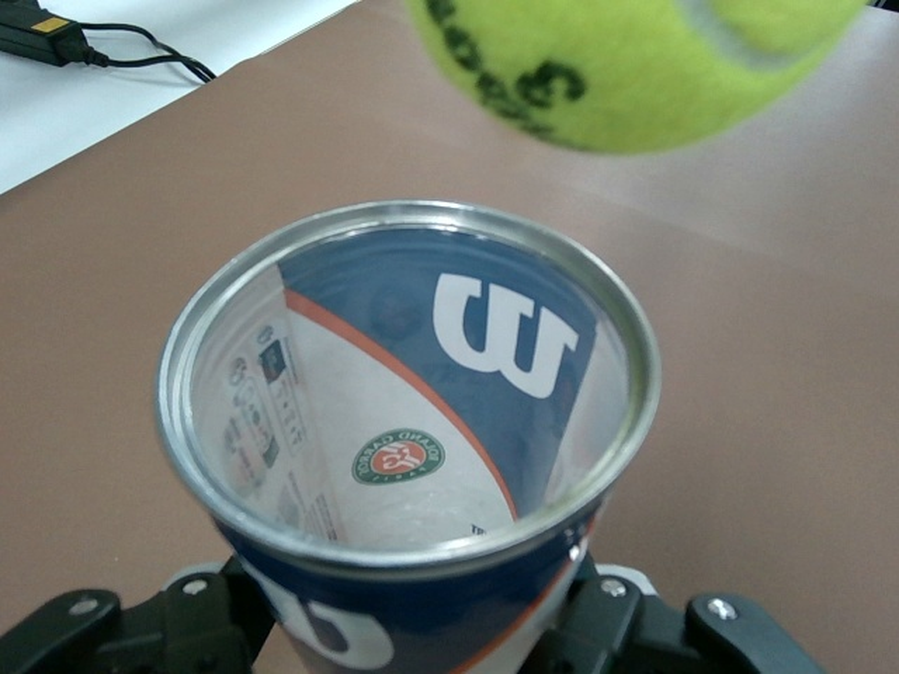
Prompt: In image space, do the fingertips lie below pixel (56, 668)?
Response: No.

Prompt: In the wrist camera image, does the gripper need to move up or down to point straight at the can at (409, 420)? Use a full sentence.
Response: For the jaws to point directly at the can at (409, 420), the camera frame direction is up.

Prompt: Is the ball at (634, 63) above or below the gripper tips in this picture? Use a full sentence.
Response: The ball at (634, 63) appears above the gripper tips in the picture.

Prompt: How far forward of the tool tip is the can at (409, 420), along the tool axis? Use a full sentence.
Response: Looking down the gripper's axis, the fingertips are behind the can at (409, 420) by 0.5 cm.

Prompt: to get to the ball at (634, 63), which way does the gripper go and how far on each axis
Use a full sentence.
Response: My fingers reach the ball at (634, 63) once I move 4.5 cm right, 12.1 cm up and 4.9 cm back.

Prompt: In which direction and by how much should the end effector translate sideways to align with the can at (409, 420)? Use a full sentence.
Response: The horizontal offset in the image from the tool tip to the can at (409, 420) is 0.3 cm left.

